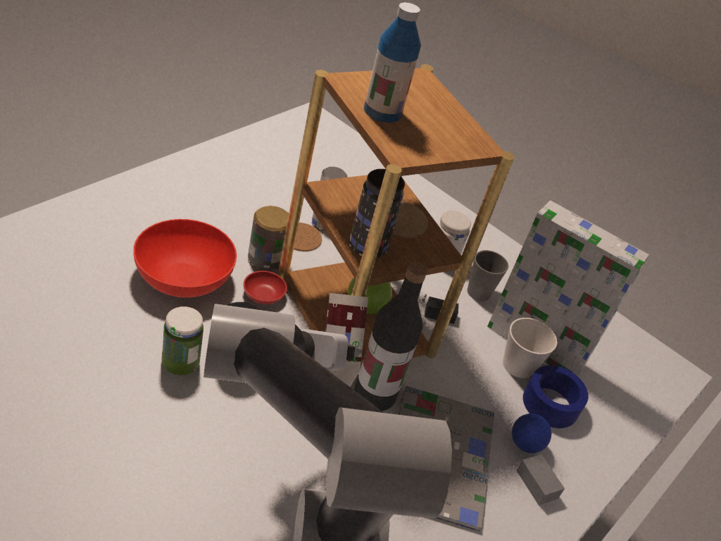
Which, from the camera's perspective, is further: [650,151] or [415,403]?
[650,151]

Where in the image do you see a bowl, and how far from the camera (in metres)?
[265,287], 1.589 metres

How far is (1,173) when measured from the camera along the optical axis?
271.1cm

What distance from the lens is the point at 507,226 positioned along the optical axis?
10.073ft

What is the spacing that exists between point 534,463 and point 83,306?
824 mm

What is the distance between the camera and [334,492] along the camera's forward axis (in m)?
0.772

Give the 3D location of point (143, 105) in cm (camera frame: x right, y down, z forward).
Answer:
(-82.6, -63.0, 316.5)

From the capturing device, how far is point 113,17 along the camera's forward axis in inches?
141.94

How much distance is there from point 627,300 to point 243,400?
1885 millimetres

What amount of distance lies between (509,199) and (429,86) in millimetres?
1894

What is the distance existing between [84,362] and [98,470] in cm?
21.3

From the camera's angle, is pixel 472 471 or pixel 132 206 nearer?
pixel 472 471

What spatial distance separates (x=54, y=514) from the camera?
1172mm

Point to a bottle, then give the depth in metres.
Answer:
(394, 66), 1.193 metres

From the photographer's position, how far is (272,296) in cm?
157.5

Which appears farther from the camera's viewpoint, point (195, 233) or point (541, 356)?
point (195, 233)

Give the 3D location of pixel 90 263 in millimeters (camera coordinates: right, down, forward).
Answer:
(-503, -14, 1546)

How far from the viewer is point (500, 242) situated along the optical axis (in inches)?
72.90

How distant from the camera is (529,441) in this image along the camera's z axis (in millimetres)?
1387
